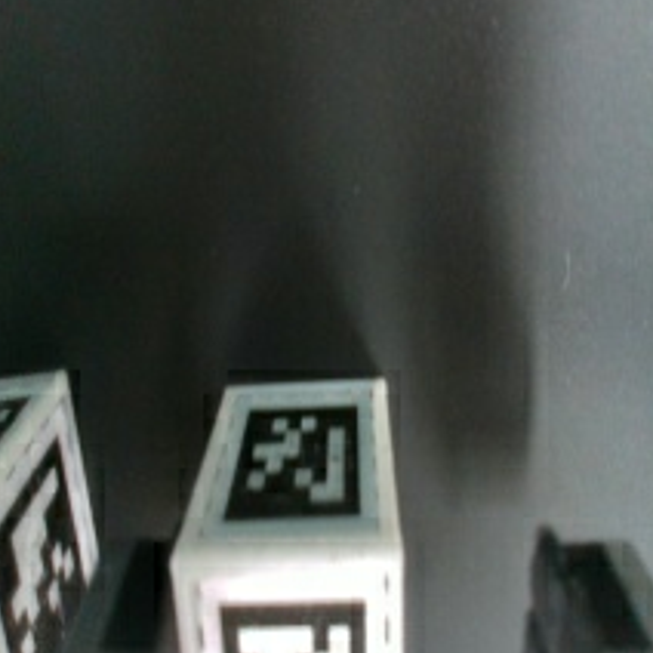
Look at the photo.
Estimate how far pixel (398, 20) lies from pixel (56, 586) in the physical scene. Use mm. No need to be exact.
Roughly 81mm.
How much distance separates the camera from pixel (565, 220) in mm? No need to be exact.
Roughly 84mm.
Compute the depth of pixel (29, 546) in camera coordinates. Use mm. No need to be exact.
Roughly 82mm.
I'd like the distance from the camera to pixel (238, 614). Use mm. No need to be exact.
Roughly 67mm.
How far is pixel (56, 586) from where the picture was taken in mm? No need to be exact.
Roughly 88mm.
